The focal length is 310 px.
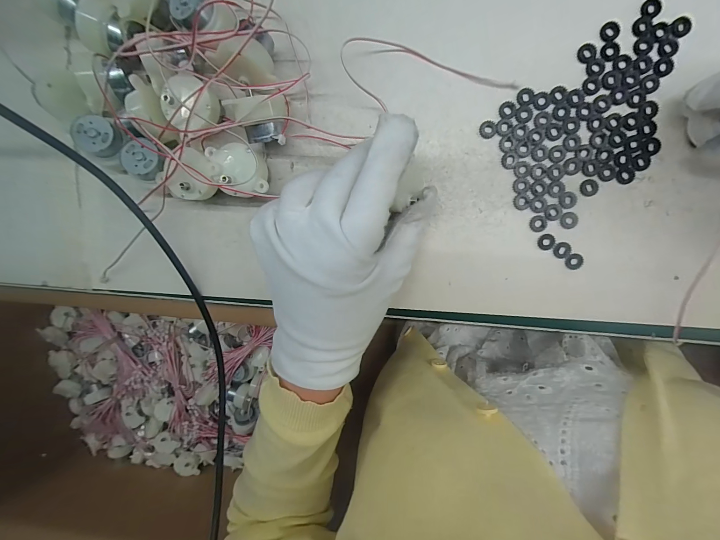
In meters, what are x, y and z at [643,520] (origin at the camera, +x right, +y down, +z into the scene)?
(0.115, 0.102, 0.127)

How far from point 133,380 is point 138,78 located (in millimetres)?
402

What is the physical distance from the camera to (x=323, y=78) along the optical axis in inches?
8.19

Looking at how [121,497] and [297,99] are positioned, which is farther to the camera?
[121,497]

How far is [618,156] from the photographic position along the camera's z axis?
0.640 feet

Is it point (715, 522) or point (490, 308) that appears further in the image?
point (490, 308)

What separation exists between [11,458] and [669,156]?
1.10 meters

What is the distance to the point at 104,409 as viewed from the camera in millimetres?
448

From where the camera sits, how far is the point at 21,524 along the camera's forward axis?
0.41 m

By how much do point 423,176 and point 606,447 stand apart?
0.587ft

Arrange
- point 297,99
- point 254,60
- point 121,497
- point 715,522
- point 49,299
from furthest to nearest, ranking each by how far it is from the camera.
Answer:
1. point 121,497
2. point 49,299
3. point 297,99
4. point 254,60
5. point 715,522

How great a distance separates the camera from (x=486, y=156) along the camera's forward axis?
20.4 cm

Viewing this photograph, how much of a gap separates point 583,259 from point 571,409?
9.4 cm

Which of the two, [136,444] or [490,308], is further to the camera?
[136,444]

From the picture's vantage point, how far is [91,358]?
0.45 m

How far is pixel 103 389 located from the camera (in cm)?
46.1

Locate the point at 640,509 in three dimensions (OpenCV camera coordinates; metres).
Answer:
(0.117, 0.100, 0.130)

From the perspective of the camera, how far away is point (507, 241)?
0.21 metres

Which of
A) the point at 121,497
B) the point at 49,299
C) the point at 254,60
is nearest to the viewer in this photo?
the point at 254,60

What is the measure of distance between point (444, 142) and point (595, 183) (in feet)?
0.32

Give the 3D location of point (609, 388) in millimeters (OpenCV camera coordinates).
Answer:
(155, 73, 194)

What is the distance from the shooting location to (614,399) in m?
0.18

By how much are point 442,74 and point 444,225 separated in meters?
0.10
